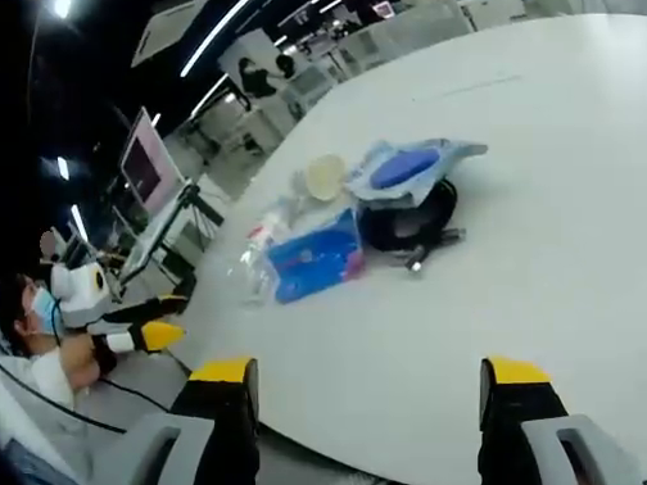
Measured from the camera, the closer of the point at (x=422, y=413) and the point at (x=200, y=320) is the point at (x=422, y=413).
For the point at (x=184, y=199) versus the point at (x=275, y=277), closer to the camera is the point at (x=275, y=277).
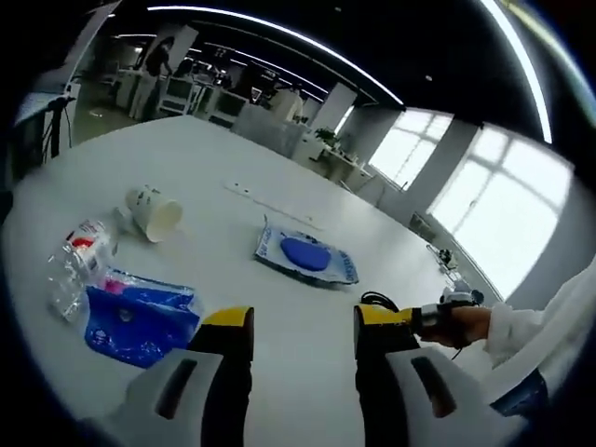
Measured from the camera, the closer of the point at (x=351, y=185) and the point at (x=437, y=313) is the point at (x=437, y=313).
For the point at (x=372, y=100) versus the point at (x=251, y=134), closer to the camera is the point at (x=251, y=134).
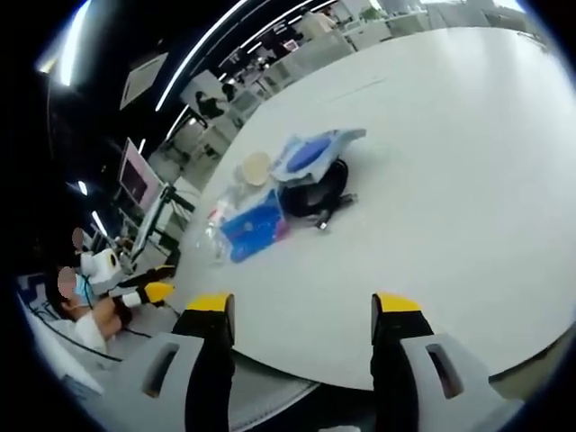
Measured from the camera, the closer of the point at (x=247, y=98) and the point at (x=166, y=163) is the point at (x=247, y=98).
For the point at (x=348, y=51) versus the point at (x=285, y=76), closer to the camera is the point at (x=348, y=51).
